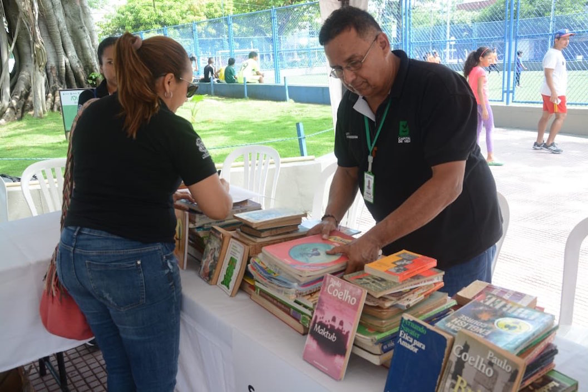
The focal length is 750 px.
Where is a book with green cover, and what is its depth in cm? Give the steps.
Position in the image: (499, 322)
Edge pixels: (439, 321), (551, 327)
Size in the image = sqrt((551 - 439)^2 + (327 - 321)^2) = 112 px
Physical size: about 21.9 cm
Depth = focal length * physical size / size in the image = 750 * 21.9 / 112 = 146.7 cm
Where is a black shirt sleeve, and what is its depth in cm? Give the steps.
Position in the image: (448, 120)
Edge pixels: (446, 162), (450, 71)
Size in the image = sqrt((450 - 446)^2 + (162 - 71)^2) = 91 px
Physical size: about 23.2 cm
Depth = focal length * physical size / size in the image = 750 * 23.2 / 91 = 191.2 cm
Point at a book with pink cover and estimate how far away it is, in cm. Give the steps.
Position in the image: (334, 326)
Edge pixels: (324, 372), (344, 280)
Size in the image = sqrt((344 - 324)^2 + (372 - 280)^2) = 94 px
Physical size: about 19.9 cm
Depth = focal length * physical size / size in the image = 750 * 19.9 / 94 = 158.8 cm
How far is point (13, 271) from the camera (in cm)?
234.5
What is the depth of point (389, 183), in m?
2.067
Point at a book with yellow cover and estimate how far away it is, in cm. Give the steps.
Position in the image: (400, 266)
Edge pixels: (365, 269), (436, 261)
Size in the image = sqrt((436 - 365)^2 + (269 - 261)^2) = 71 px
Physical size: about 15.8 cm
Depth = focal length * physical size / size in the image = 750 * 15.8 / 71 = 166.9 cm
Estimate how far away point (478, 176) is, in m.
2.075
